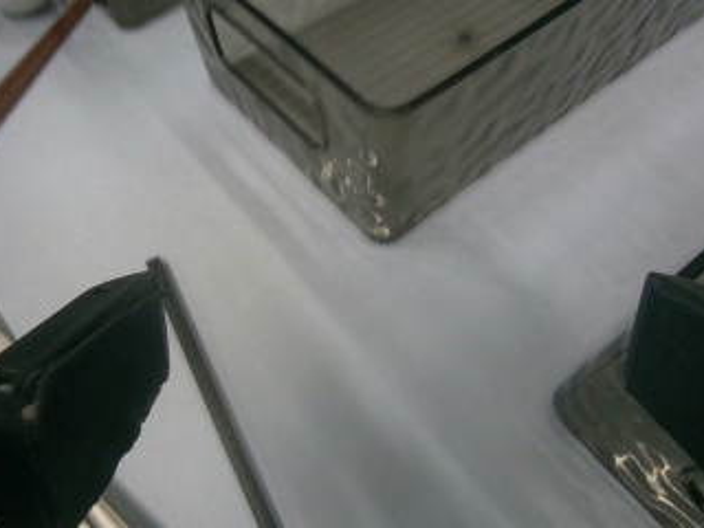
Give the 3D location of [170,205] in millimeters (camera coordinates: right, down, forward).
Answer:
(-85, -27, 223)

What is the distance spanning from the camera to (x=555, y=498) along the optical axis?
0.515 feet

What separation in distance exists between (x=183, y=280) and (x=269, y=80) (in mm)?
105

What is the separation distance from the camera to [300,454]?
16.7 cm

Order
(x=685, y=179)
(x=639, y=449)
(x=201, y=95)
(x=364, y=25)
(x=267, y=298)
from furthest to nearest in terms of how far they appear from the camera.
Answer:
(x=364, y=25)
(x=201, y=95)
(x=685, y=179)
(x=267, y=298)
(x=639, y=449)

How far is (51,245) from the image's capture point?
0.704ft

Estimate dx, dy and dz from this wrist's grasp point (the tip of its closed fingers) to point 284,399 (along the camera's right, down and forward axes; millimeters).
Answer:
(-32, 44, 64)

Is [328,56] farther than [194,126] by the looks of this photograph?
Yes

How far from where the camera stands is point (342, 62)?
0.267 metres

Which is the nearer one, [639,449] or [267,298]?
[639,449]

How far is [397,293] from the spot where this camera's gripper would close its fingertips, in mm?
85

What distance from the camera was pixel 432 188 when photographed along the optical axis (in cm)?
19.4

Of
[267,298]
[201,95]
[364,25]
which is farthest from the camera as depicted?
[364,25]

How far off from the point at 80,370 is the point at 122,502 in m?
0.126

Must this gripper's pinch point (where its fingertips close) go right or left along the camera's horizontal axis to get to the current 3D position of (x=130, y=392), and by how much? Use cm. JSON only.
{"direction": "left", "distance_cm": 4.2}

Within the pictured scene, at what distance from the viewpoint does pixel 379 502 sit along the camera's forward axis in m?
0.158

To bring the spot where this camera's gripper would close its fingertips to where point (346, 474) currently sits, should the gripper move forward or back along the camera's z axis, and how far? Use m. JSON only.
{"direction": "forward", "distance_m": 0.051}

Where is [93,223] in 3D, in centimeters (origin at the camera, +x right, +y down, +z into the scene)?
(-12.0, -1.9, 22.0)

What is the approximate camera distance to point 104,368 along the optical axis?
0.068 meters

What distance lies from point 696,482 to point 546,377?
64 mm

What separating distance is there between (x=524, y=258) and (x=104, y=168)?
0.204 m

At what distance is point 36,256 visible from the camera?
0.212m

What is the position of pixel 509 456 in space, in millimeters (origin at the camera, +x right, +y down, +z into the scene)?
(54, 66, 164)

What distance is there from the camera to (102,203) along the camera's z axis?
225 mm

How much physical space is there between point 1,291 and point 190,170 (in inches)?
3.83

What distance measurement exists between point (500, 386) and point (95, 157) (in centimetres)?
21.9

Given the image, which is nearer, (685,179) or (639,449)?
(639,449)
